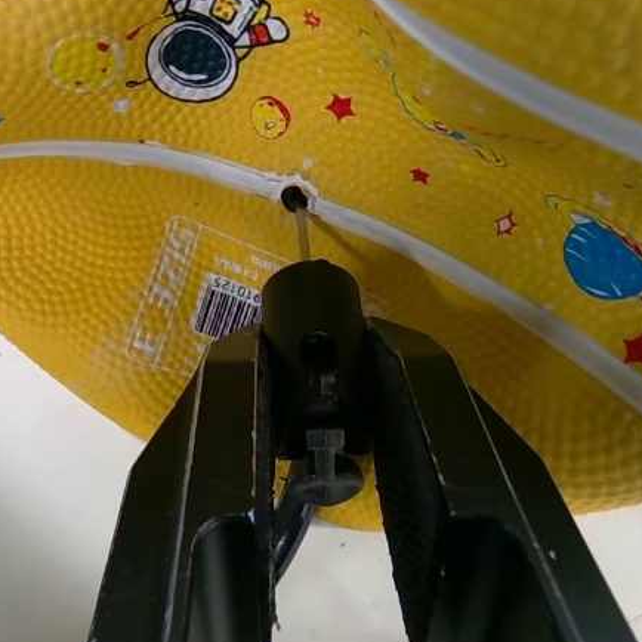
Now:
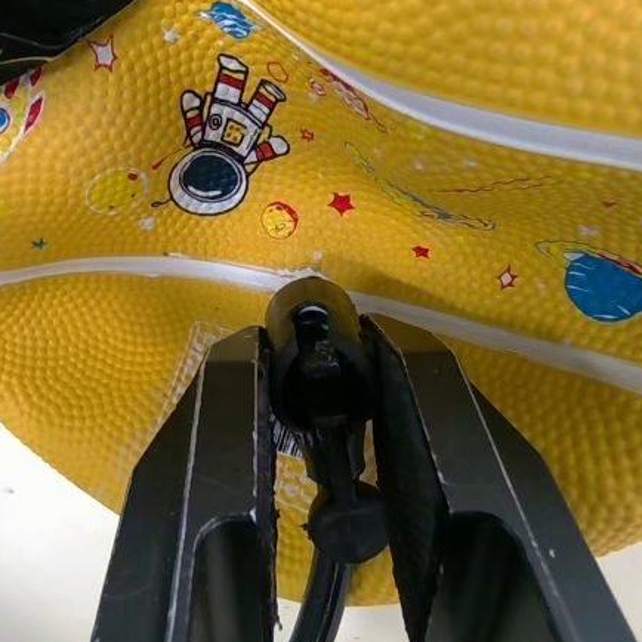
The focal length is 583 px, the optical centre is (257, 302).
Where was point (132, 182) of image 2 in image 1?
[102, 54]
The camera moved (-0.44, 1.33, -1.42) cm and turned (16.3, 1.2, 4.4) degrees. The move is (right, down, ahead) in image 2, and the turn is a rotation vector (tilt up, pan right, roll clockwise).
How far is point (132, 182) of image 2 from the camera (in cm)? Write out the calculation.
In image 1: (102, 54)
Lens distortion: small
With the camera's turn undone = (102, 54) rotated by (-16.3, -1.2, -4.4) degrees = (89, 244)
Shift in y = 244 - 182 = 62 px
Pixels from centre = 244 - 302 = -58 px
Depth = (focal length × move down - pixels from centre × move ahead) / shift = (583 × 1.33 - (-58) × (-1.42)) / 62 = (775.39 - 82.36) / 62 = 693.03 / 62 = 11.2 cm
